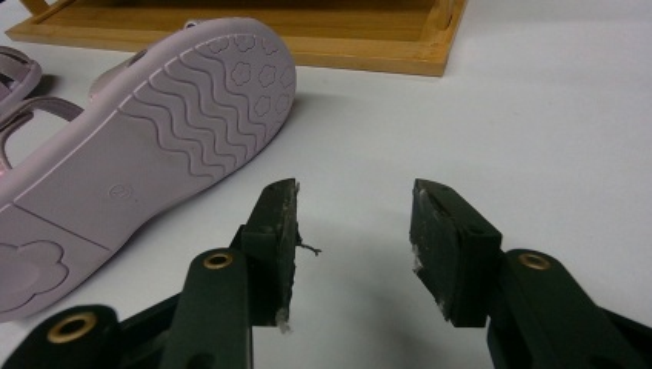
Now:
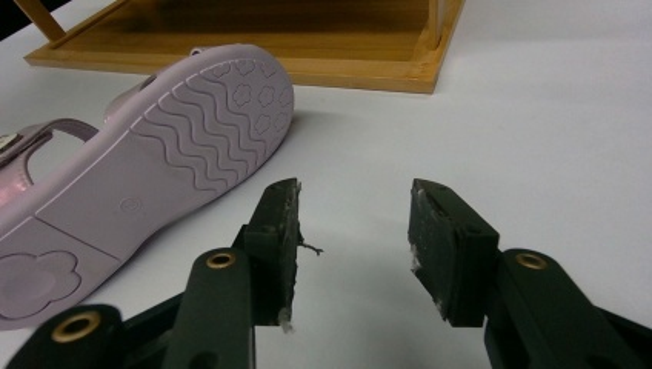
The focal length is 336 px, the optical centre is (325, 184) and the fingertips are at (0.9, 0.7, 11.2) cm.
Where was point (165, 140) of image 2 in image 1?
[157, 122]
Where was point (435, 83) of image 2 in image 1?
[445, 65]
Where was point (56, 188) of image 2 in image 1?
[37, 173]
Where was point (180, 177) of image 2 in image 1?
[174, 162]
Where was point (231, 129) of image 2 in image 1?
[229, 111]
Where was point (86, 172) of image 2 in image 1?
[70, 156]
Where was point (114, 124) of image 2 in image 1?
[101, 103]
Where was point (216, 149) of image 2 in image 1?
[212, 133]
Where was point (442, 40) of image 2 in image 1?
[452, 20]
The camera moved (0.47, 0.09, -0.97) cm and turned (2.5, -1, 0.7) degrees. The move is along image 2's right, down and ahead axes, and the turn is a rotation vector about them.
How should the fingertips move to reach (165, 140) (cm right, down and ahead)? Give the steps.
Match in image 1: (157, 122)
Lens distortion: small
With the camera's turn undone = (157, 122) rotated by (-2.5, 1, -0.7) degrees = (165, 139)
Shift in y = 139 - 140 = -1 px, too small to triangulate
Estimated depth ≈ 14.6 cm
Right of the camera = (x - centre x) × depth / focal length = (165 - 325) × 14.6 / 336 = -7.0 cm
Down from the camera = (y - centre y) × depth / focal length = (140 - 184) × 14.6 / 336 = -1.9 cm
Offset = (right, down, depth) - fingertips = (-7.0, -1.9, 14.6) - (0.9, 0.7, 11.2) = (-7.9, -2.6, 3.4) cm
Would closing now pinch that exact spot? no
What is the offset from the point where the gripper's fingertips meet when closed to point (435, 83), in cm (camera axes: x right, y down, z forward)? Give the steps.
Match in image 1: (445, 65)
Lens distortion: small
With the camera's turn undone = (445, 65) rotated by (-2.5, 1, -0.7) degrees = (448, 79)
Shift in x = 448 - 435 = 13 px
Pixels from centre = 448 - 325 = 123 px
Depth = (focal length × move right - pixels from centre × move ahead) / shift = (336 × 0.47 - 123 × (-0.97)) / 13 = (157.92 - (-119.31)) / 13 = 277.23 / 13 = 21.3 cm
Right of the camera = (x - centre x) × depth / focal length = (435 - 325) × 21.3 / 336 = 7.0 cm
Down from the camera = (y - centre y) × depth / focal length = (83 - 184) × 21.3 / 336 = -6.4 cm
Offset = (right, down, depth) - fingertips = (7.0, -6.4, 21.3) - (0.9, 0.7, 11.2) = (6.1, -7.1, 10.1) cm
Would closing now pinch that exact spot? no
